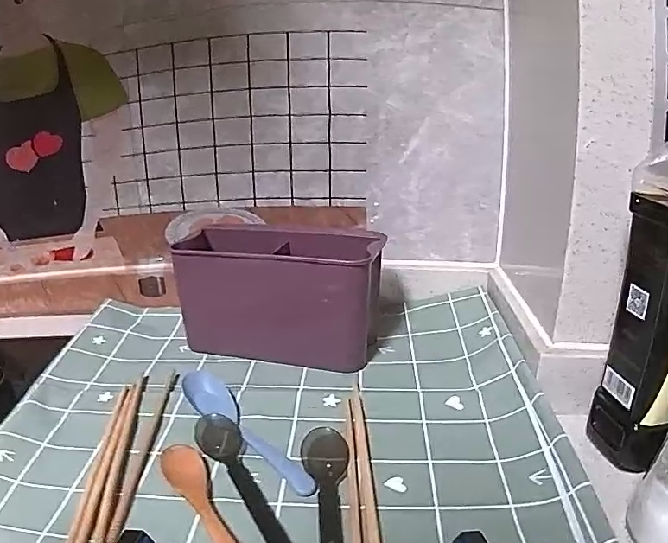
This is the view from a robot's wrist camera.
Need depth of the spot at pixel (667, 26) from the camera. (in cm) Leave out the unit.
31.2
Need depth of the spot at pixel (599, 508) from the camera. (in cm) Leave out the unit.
27.3
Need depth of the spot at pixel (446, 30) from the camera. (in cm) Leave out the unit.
50.7
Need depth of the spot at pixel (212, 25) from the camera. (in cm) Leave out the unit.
51.3
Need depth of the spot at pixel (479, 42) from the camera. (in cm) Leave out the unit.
50.8
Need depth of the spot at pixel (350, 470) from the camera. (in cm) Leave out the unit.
32.8
